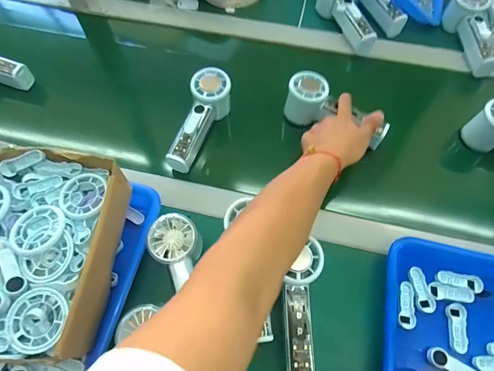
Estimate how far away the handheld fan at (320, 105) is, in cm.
47.8
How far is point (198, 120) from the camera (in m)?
0.45
